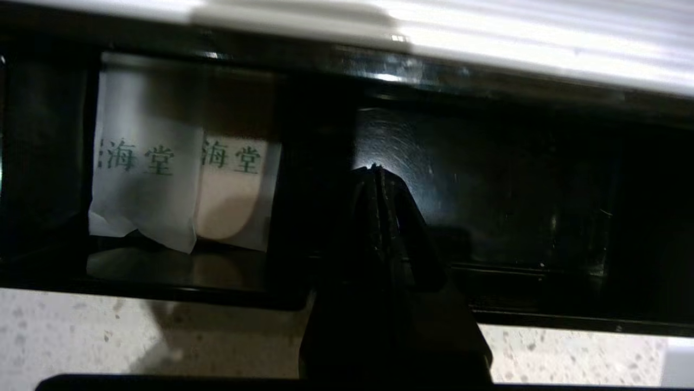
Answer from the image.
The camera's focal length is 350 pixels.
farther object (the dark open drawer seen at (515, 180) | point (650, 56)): the dark open drawer seen at (515, 180)
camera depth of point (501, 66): 8 centimetres
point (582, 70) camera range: 8 centimetres
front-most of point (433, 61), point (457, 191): point (433, 61)
